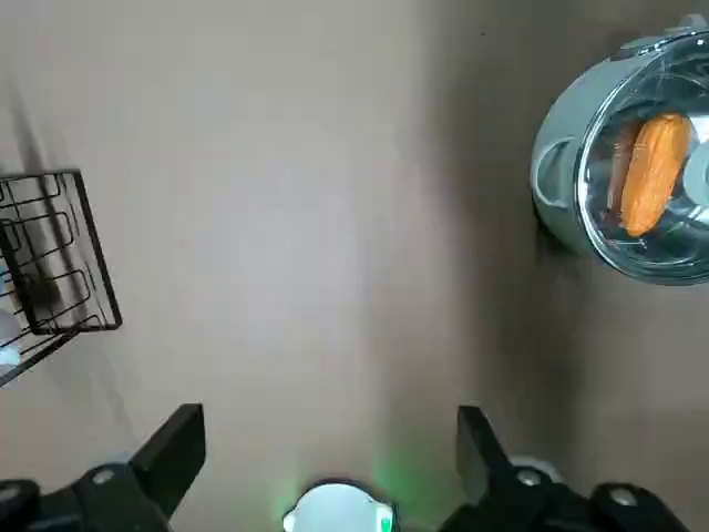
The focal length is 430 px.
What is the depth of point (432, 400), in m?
0.656
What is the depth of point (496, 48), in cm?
50.4
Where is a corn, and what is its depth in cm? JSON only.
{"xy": [651, 173], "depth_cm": 46.8}
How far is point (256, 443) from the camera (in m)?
0.692
